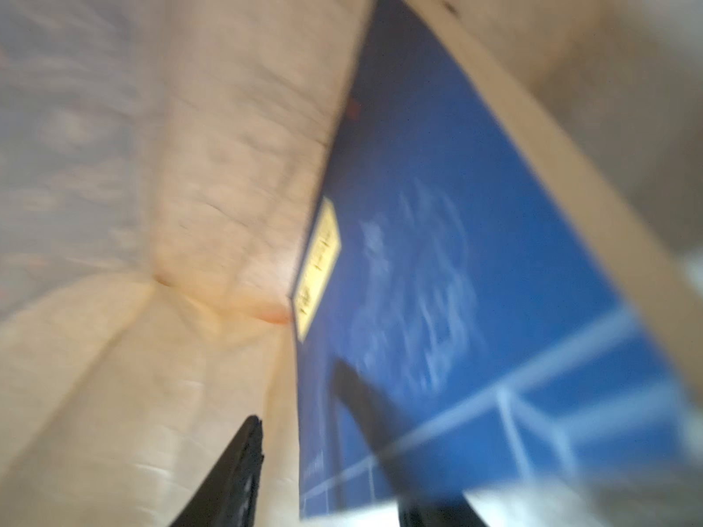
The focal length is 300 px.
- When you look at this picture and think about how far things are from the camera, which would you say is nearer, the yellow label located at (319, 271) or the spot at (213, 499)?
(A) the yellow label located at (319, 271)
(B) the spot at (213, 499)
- (B) the spot at (213, 499)
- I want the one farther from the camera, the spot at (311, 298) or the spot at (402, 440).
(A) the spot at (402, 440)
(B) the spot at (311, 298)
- (B) the spot at (311, 298)
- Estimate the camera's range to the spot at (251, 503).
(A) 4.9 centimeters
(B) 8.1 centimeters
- (B) 8.1 centimeters
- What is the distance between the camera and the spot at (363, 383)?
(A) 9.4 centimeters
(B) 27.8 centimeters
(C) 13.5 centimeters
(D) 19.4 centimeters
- (A) 9.4 centimeters
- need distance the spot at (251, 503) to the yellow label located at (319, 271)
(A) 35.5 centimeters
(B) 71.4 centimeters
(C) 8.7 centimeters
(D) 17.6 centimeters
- (C) 8.7 centimeters
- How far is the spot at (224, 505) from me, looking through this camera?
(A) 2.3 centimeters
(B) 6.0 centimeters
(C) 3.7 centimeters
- (B) 6.0 centimeters
